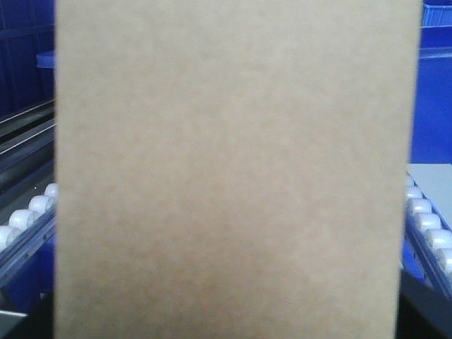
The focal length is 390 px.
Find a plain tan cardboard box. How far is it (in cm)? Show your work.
Position in the image: (234, 114)
Edges: (57, 169), (404, 171)
Apparent size = sqrt((404 - 57)^2 + (171 - 169)^2) = 347 px
Real size: about 6.1 cm
Depth = focal length * real size / apparent size = 390 * 6.1 / 347 = 6.9 cm
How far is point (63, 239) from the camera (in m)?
0.07
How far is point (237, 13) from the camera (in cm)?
6.5
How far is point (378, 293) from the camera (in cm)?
7.1
